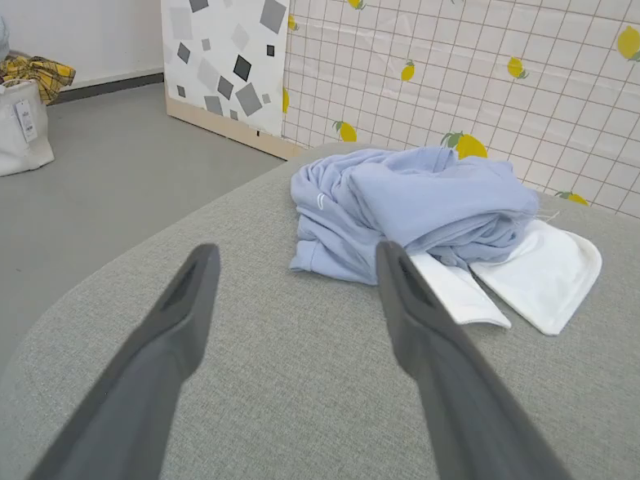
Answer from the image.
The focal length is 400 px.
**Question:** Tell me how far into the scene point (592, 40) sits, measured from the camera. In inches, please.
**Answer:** Around 31.5in

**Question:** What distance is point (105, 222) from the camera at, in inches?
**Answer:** Around 39.0in

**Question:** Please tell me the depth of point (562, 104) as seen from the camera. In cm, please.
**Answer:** Around 87.5cm

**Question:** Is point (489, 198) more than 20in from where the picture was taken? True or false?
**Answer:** False

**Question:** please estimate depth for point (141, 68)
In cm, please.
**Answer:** Around 175.3cm

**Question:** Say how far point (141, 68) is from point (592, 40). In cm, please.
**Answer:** Around 171.0cm

